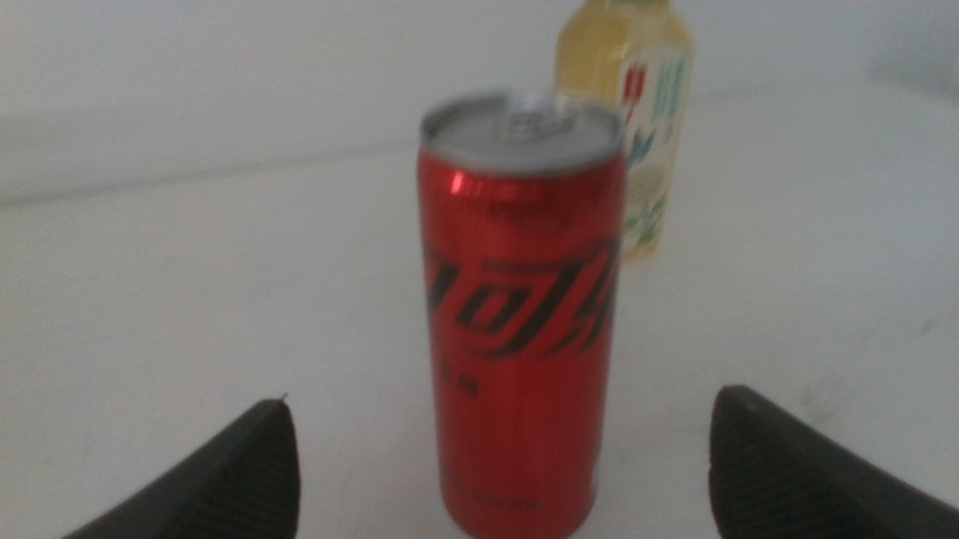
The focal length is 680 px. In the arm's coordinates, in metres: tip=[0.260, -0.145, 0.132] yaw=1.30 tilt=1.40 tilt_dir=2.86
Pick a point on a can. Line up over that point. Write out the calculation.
Can: at (520, 150)
Going straight down, the gripper lands: below the image
Gap right in the image ≈ 0.003 m
Gap up in the image ≈ 0.066 m
Image right, in the arm's axes = (cos(yaw), sin(yaw)) = (cos(1.30), sin(1.30)) = (0.267, 0.964)
Image up, in the arm's axes = (-sin(yaw), cos(yaw)) = (-0.964, 0.267)
Move = gap right × image right + gap up × image up = 0.003 × (0.267, 0.964) + 0.066 × (-0.964, 0.267) = (-0.063, 0.021) m
Target = tip + move = (0.260, -0.145) + (-0.063, 0.021) = (0.197, -0.124) m
Distance to move = √((-0.063)² + 0.021²) = 0.066 m
Already lined up (within 0.02 m)? 0.066 ≥ 0.02, so no
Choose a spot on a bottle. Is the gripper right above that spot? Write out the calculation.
Bottle: at (624, 45)
Going straight down, the gripper lands: below the image
Gap right in the image ≈ 0.066 m
Gap up in the image ≈ 0.250 m
Image right, in the arm's axes = (cos(yaw), sin(yaw)) = (cos(1.30), sin(1.30)) = (0.267, 0.964)
Image up, in the arm's axes = (-sin(yaw), cos(yaw)) = (-0.964, 0.267)
Move = gap right × image right + gap up × image up = 0.066 × (0.267, 0.964) + 0.250 × (-0.964, 0.267) = (-0.223, 0.130) m
Target = tip + move = (0.260, -0.145) + (-0.223, 0.130) = (0.037, -0.015) m
Distance to move = √((-0.223)² + 0.130²) = 0.258 m
Lined up (within 0.02 m)? 0.258 ≥ 0.02, so no
